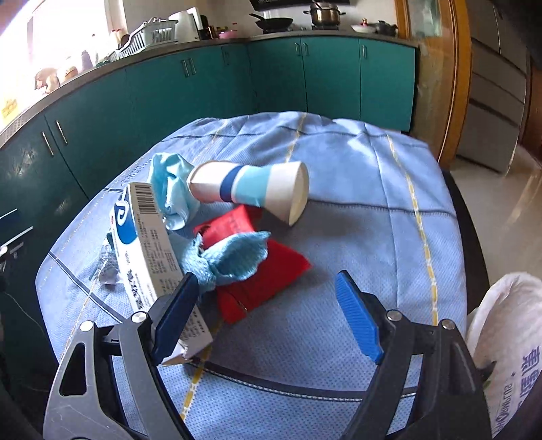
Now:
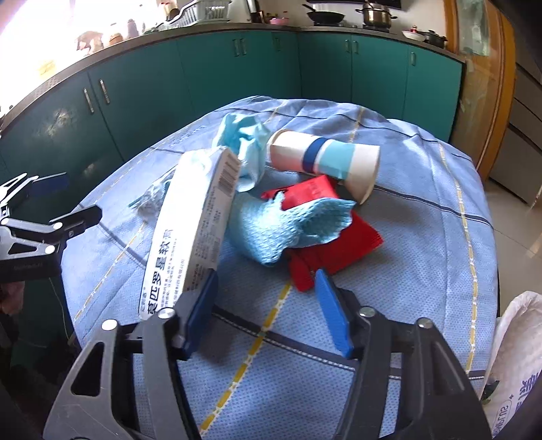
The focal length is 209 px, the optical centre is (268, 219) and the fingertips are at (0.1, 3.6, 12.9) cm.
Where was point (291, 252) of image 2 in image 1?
[217, 289]
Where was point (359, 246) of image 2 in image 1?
[286, 272]
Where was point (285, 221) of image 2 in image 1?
[201, 267]
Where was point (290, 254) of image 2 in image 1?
[217, 291]
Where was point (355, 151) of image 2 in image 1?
[270, 174]
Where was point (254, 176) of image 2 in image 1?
[182, 213]
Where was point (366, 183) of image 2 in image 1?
[286, 206]
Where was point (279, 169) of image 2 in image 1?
[208, 202]
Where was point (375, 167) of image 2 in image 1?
[295, 186]
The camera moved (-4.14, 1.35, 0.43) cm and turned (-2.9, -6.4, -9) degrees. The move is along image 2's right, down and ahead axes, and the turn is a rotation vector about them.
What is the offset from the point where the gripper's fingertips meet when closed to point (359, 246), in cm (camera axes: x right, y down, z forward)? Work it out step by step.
Same point in image 1: (286, 272)
Lens distortion: too large to triangulate
Depth ≈ 13.1 cm
Right of the camera ≈ 6.2 cm
Down from the camera ≈ 1.8 cm
From the fingertips = (right, down, depth) − fingertips = (6.2, 1.8, 13.1) − (0.1, 3.6, 12.9) = (6.1, -1.8, 0.2) cm
Between the fingers? no
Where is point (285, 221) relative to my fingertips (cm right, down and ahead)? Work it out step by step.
Same point in image 1: (201, 267)
Lens distortion: small
With the camera's turn undone = (201, 267) rotated by (2.9, 6.4, 9) degrees = (221, 246)
Parallax in x = 221 − 285 = -64 px
Pixels from centre = 221 − 268 = -47 px
Depth = (focal length × move right − pixels from centre × move ahead) ÷ parallax = (209 × (-4.14) − (-47) × 0.43) ÷ (-64) = (-865.26 − (-20.21)) ÷ (-64) = -845.05 ÷ (-64) = 13.2 cm
Right of the camera = (x − centre x) × depth ÷ focal length = (285 − 268) × 13.2 ÷ 209 = 1.1 cm
Down from the camera = (y − centre y) × depth ÷ focal length = (221 − 219) × 13.2 ÷ 209 = 0.1 cm
From the fingertips = (right, down, depth) − fingertips = (1.1, 0.1, 13.2) − (0.1, 3.6, 12.9) = (1.0, -3.5, 0.3) cm
Between the fingers? no
